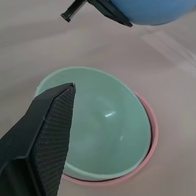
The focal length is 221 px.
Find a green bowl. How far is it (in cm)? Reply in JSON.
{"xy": [104, 128], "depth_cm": 27.6}
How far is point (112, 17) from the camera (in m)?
0.285
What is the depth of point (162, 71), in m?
0.397
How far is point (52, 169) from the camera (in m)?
0.069
